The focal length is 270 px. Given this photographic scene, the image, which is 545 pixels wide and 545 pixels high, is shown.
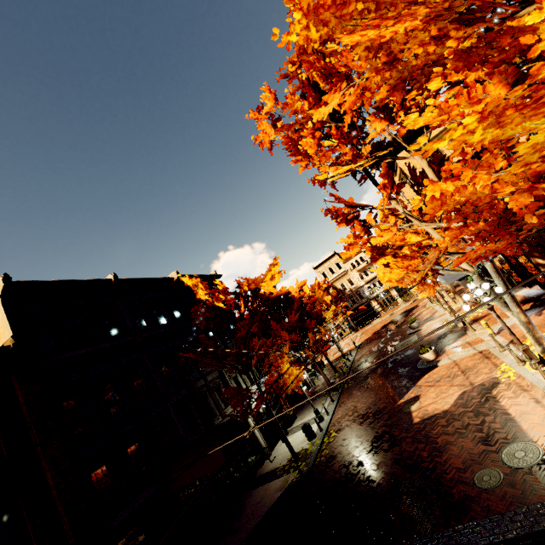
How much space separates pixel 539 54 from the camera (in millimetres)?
3107

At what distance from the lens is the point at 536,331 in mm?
10484

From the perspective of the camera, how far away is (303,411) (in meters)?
22.7

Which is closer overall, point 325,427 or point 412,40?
point 412,40

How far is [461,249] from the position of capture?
34.9 ft

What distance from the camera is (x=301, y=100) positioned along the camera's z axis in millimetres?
12445

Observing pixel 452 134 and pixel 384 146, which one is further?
pixel 384 146

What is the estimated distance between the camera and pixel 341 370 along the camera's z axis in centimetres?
2789

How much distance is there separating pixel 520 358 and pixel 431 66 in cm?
1271

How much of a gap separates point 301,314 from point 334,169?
14530 mm

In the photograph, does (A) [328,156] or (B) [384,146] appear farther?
(B) [384,146]

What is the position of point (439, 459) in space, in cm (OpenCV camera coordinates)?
(549, 613, 894)

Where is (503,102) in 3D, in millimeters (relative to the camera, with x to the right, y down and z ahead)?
(1541, -1132, 1816)

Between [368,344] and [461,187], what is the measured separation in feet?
108

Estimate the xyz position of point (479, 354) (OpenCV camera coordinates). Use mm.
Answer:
(10526, 4189, 13891)

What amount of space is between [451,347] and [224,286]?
554 inches

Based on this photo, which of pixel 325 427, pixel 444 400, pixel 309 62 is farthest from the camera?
pixel 325 427

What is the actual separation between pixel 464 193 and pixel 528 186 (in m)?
0.56

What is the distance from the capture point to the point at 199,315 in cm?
1519

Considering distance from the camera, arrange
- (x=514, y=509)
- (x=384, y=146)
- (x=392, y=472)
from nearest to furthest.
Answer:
(x=514, y=509)
(x=392, y=472)
(x=384, y=146)

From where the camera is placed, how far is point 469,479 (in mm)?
7598

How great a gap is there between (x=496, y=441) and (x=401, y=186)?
9405mm

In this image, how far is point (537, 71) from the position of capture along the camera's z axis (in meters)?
1.62
